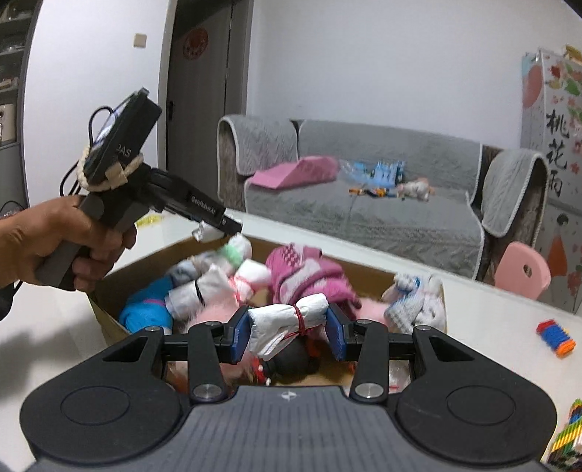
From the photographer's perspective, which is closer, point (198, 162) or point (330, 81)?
point (330, 81)

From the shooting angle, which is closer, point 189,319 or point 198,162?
point 189,319

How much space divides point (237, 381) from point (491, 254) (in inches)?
41.08

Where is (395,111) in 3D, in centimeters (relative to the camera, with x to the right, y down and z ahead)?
(65.4, -78.6, 151.6)

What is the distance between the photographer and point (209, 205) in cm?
23.7

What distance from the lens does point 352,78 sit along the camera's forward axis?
1591mm

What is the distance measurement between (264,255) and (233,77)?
210.2 centimetres

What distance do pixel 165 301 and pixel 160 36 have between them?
1.759m

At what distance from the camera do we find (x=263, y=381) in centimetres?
19.2

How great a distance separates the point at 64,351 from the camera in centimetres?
19.8

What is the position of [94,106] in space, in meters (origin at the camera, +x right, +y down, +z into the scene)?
(-1.035, -0.707, 1.063)

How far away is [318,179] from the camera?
1353mm

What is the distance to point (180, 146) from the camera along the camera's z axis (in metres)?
2.383

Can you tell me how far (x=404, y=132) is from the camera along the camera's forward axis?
1.435 meters

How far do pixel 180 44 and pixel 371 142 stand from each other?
204.9 cm

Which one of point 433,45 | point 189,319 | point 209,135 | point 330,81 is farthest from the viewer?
point 209,135

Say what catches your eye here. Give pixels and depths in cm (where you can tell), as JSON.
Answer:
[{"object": "blue roll", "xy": [150, 314], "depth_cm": 20.9}, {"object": "black band", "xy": [198, 293]}]

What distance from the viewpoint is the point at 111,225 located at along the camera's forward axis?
0.202 metres
